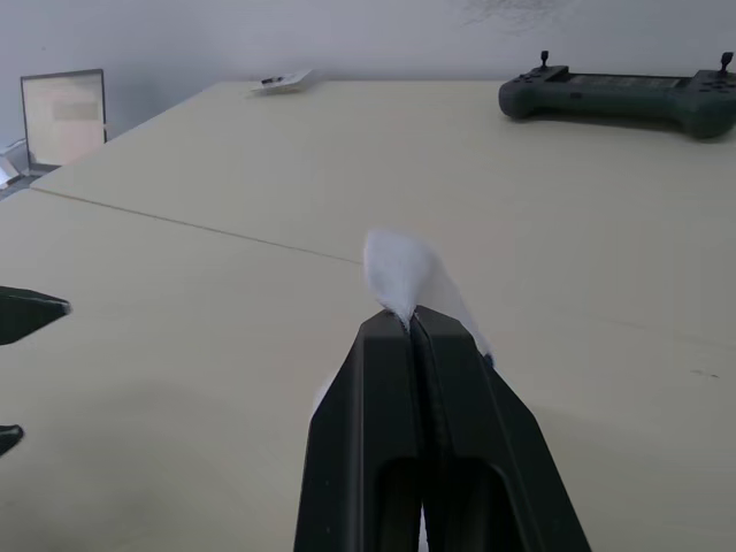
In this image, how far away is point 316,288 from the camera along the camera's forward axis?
0.327 metres

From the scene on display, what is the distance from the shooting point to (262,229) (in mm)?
407

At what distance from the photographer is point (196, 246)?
409mm

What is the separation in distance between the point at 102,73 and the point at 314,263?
0.786 metres

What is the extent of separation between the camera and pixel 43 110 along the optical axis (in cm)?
102.2

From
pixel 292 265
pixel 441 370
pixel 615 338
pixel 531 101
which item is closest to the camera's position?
pixel 441 370

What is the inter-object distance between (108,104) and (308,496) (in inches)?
40.96

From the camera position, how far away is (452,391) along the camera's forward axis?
2.52 inches

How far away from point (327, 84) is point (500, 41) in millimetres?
284

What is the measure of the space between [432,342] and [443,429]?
0.052 feet

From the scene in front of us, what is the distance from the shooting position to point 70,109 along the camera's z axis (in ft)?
3.132

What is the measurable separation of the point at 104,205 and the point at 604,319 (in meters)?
0.531

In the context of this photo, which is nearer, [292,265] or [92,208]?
[292,265]

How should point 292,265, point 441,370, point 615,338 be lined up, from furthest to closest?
1. point 292,265
2. point 615,338
3. point 441,370

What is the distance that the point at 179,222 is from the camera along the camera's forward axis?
45.4 cm

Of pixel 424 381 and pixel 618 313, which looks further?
pixel 618 313

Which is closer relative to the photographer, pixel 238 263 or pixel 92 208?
pixel 238 263

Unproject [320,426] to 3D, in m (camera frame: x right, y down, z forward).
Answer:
(-0.006, 0.022, 0.064)

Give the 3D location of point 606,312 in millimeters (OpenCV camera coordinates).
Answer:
(144, 23, 266)

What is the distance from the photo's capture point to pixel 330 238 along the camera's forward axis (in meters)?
0.374

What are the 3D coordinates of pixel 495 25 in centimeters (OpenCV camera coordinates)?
(16.7, -31.9, 57.4)

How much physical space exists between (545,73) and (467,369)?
516 mm

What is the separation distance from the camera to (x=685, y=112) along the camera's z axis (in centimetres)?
38.9
